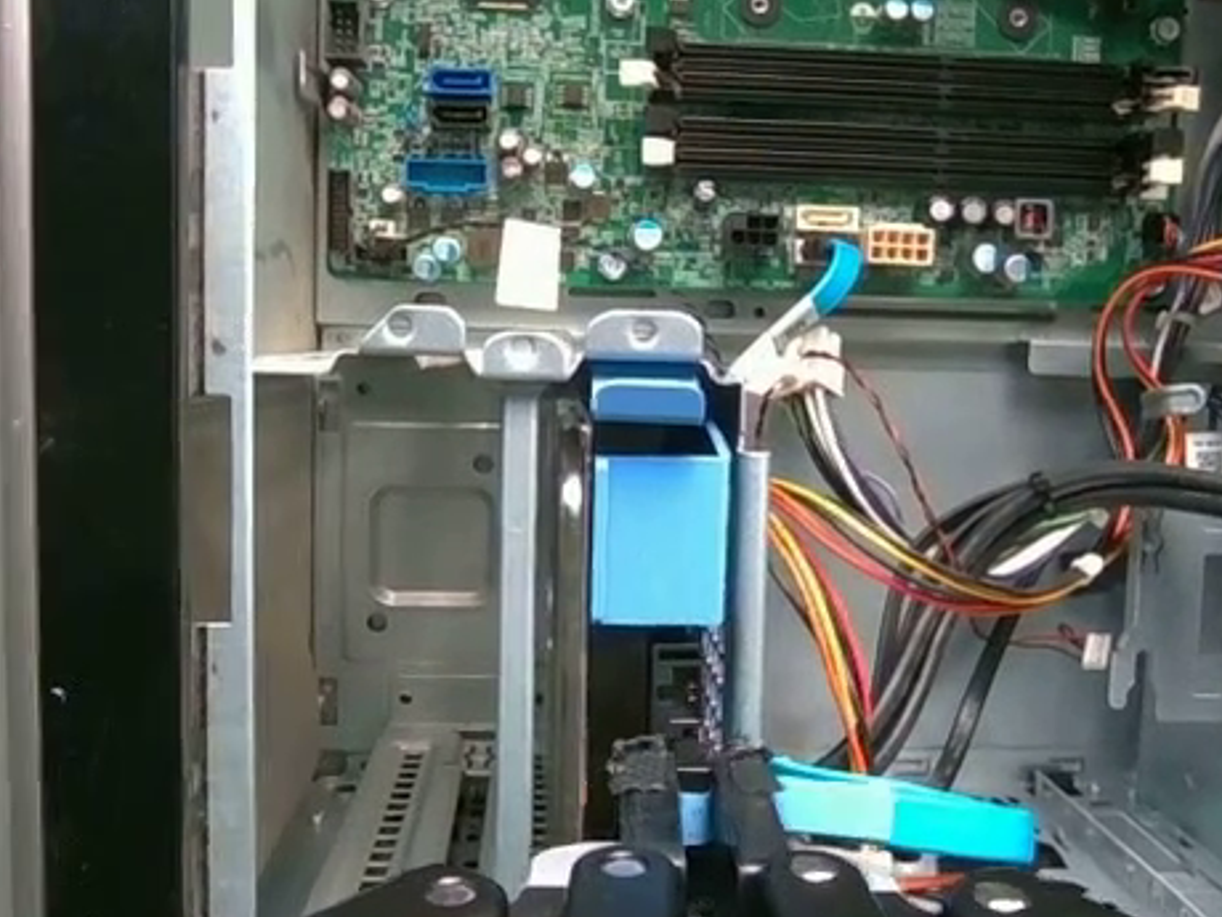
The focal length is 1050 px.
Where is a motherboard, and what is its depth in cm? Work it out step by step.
Position in the image: (681, 14)
Endpoints: (326, 22), (1184, 35)
Apparent size = √((1184 − 326)² + (35 − 22)²) = 858 px
Physical size ≈ 24.2 cm
Distance from the camera = focal length × physical size ÷ apparent size = 1050 × 24.2 ÷ 858 = 29.6 cm
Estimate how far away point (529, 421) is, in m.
0.16
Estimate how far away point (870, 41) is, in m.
0.29
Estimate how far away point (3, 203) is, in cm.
29.9
